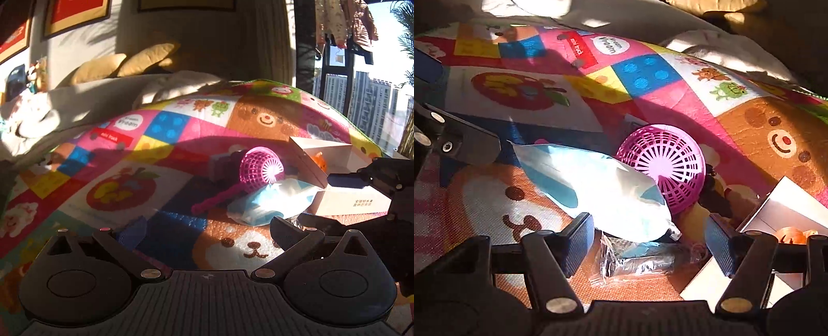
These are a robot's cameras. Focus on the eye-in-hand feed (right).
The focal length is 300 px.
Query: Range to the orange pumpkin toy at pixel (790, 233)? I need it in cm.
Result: The camera is 28.0 cm from the orange pumpkin toy at pixel (790, 233).
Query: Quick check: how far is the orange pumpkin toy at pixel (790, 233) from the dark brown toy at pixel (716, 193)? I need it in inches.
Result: Best guess: 4.2 in.
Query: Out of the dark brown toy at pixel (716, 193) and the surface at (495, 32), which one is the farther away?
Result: The surface at (495, 32) sits farther back.
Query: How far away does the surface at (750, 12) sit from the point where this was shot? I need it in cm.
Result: Approximately 95.1 cm.
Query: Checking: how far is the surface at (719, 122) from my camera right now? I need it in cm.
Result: I'd estimate 44.2 cm.
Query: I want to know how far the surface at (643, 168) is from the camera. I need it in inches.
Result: The depth is 9.4 in.
